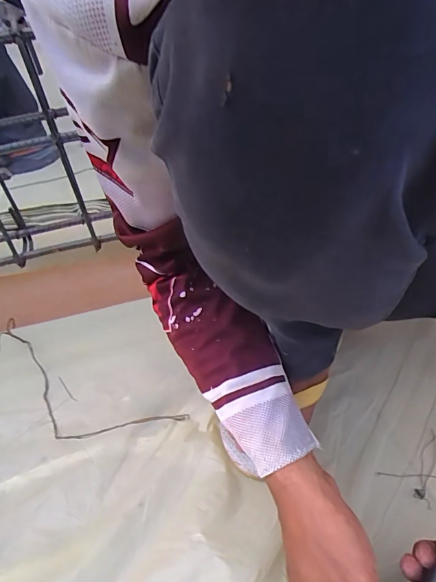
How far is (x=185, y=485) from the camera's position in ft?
1.27

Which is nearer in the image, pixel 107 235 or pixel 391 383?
pixel 391 383

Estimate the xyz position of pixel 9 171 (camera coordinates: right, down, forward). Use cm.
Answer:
(-46.8, -26.6, 88.0)

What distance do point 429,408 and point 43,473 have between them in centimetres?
45.0

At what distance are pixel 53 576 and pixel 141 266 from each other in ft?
0.97

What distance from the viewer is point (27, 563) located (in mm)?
346

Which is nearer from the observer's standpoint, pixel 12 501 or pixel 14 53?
pixel 12 501

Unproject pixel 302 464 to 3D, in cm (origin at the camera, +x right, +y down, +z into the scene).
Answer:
(6.4, 13.1, 28.7)

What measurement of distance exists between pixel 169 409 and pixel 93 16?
1.300ft

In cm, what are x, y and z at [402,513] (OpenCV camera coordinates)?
(17.6, 21.4, 36.3)

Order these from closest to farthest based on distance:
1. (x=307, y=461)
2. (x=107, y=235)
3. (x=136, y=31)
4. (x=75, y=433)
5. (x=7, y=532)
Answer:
(x=136, y=31)
(x=307, y=461)
(x=7, y=532)
(x=75, y=433)
(x=107, y=235)

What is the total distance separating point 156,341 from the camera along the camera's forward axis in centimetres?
55.1

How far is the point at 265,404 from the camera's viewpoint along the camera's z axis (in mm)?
311

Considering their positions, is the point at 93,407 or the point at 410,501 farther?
the point at 93,407

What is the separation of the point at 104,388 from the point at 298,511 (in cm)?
31.8

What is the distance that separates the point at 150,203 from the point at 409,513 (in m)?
0.37

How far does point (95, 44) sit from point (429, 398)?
47.5 cm

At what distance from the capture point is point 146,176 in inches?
10.76

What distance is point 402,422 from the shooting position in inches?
17.19

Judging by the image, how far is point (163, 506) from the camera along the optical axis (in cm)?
37.1

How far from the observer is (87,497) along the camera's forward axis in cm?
39.1

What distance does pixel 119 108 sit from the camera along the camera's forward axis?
0.23 metres

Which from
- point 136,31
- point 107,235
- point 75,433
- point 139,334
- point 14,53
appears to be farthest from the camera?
point 14,53
